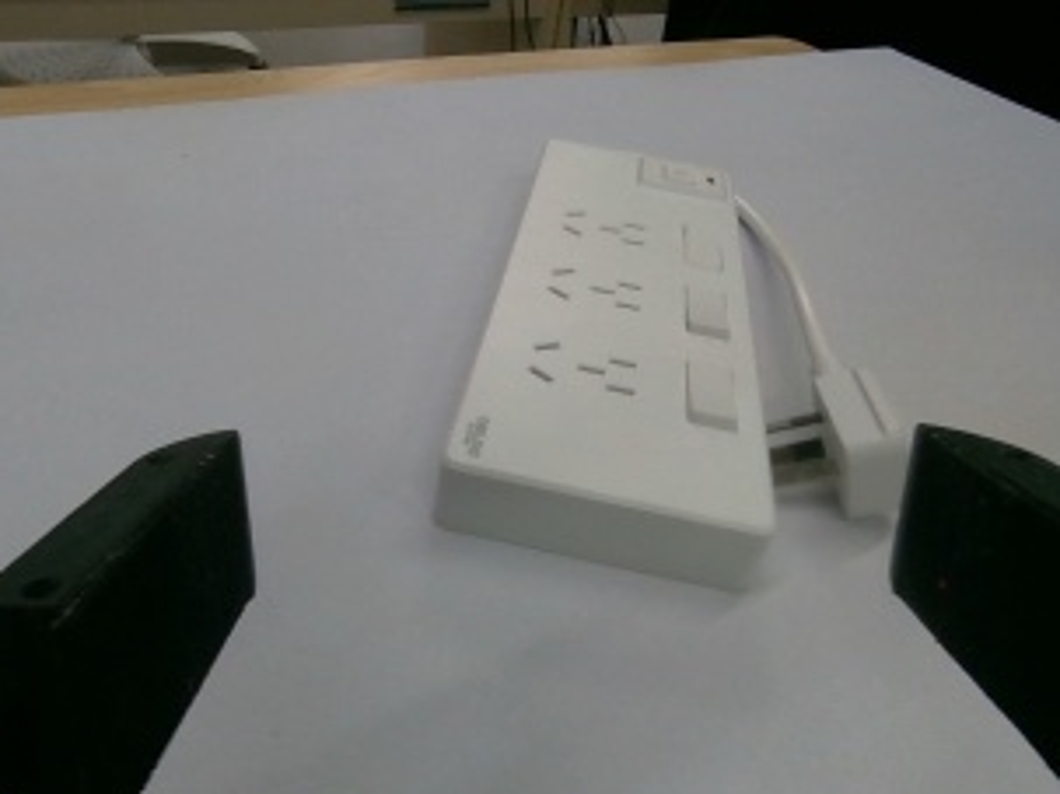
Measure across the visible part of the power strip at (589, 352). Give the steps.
Actual span ≈ 8.4 cm
Endpoints: (486, 332), (761, 387)
Span in the image = sqrt((761 - 486)^2 + (387 - 332)^2) = 280 px
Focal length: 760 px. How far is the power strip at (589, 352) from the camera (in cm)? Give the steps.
Depth = focal length * actual span / span in the image = 760 * 8.4 / 280 = 22.8 cm
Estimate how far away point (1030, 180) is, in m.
0.45
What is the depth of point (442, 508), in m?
0.20
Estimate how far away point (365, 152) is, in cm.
37.0
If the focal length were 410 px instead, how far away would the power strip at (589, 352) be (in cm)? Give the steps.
Depth = focal length * actual span / span in the image = 410 * 8.4 / 280 = 12.3 cm
